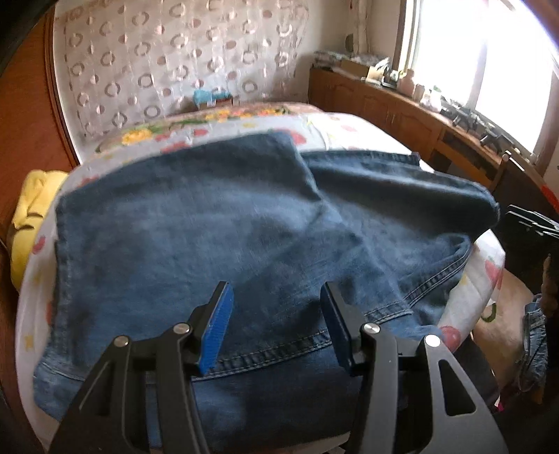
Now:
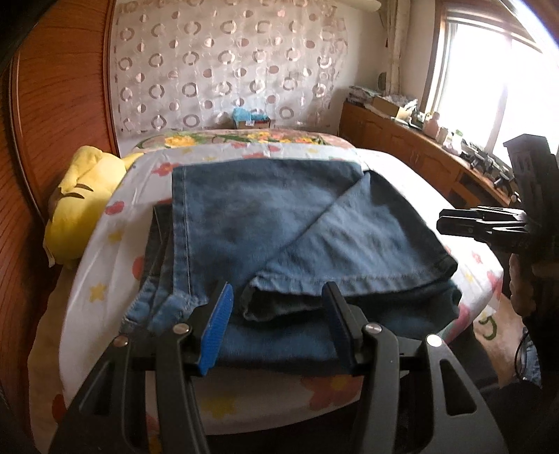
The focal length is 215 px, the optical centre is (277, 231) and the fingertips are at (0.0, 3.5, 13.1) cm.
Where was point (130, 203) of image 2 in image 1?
[49, 236]
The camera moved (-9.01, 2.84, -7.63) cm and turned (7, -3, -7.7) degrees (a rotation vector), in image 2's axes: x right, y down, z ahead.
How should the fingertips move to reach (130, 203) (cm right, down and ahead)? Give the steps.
Match in image 1: (49, 236)
Lens distortion: too large to triangulate
Depth ≈ 25.8 cm
Right of the camera ≈ -21.2 cm
Down from the camera ≈ -4.2 cm
Offset = (right, down, depth) − fingertips = (-21.2, -4.2, 25.8) − (0.0, 3.5, 13.1) = (-21.2, -7.7, 12.7) cm
Between the fingers? no
